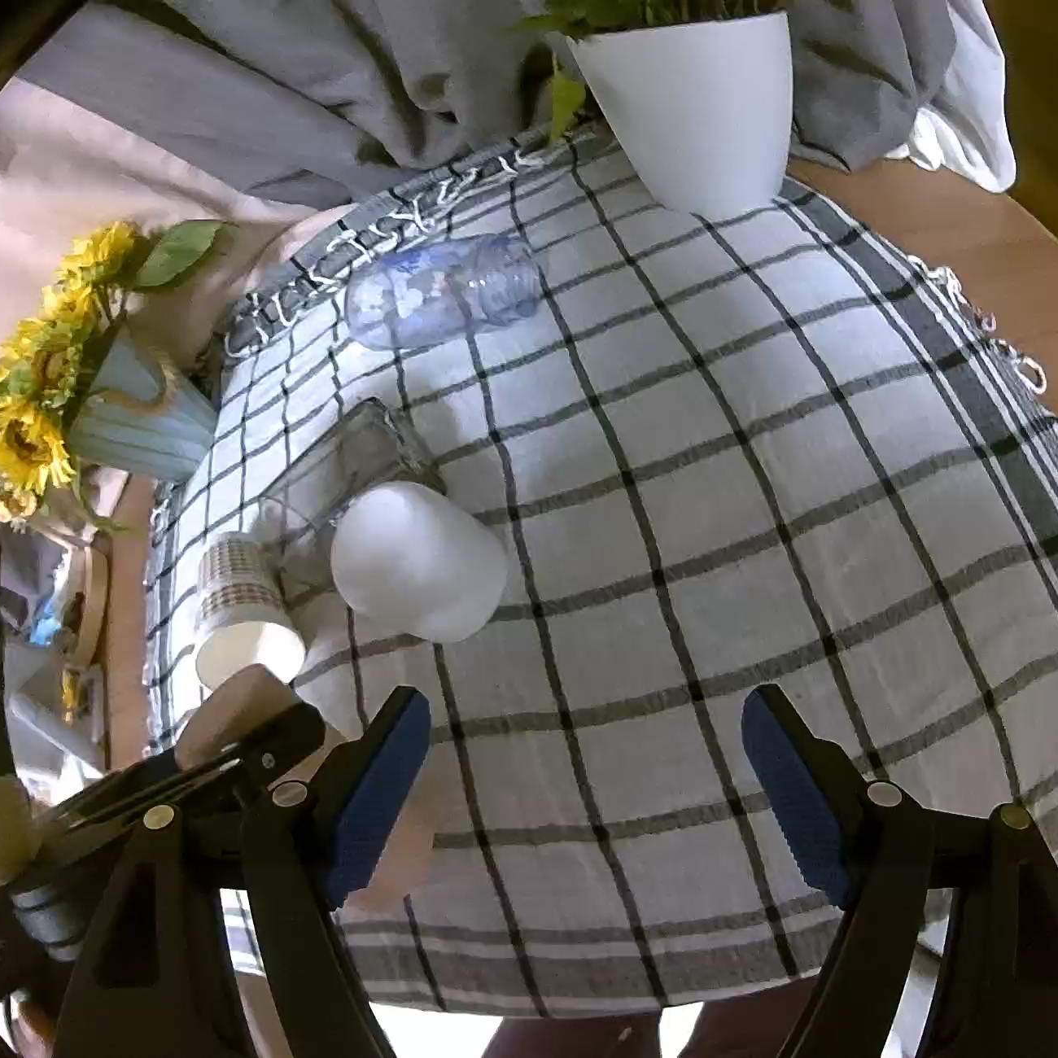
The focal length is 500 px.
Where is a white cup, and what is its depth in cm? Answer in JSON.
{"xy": [413, 563], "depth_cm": 19.3}
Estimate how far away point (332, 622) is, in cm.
27.5
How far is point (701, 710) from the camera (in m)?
0.199
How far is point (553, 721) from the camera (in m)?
0.217
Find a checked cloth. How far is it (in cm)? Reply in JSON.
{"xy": [751, 449], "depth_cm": 22.7}
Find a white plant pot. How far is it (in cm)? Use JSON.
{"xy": [701, 137], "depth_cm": 22.1}
